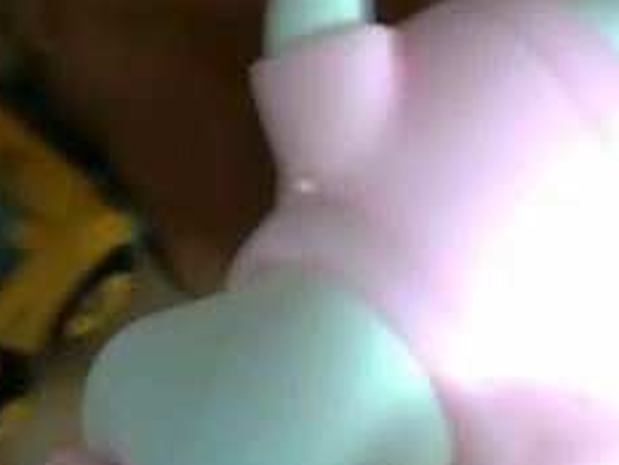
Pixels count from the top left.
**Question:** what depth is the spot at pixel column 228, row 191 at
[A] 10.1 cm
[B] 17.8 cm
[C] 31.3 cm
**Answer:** [B]

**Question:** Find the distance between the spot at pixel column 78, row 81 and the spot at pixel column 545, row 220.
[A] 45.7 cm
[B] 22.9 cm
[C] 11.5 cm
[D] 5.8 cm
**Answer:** [C]

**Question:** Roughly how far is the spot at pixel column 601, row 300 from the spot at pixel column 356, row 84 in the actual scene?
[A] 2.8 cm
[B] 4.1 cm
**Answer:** [B]

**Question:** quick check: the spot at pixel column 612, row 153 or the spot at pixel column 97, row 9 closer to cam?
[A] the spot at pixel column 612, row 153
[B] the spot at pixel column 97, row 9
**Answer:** [A]

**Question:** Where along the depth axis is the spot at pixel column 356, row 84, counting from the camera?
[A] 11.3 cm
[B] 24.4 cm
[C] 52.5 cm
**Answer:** [A]

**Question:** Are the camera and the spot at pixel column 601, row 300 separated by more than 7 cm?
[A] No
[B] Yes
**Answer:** [B]

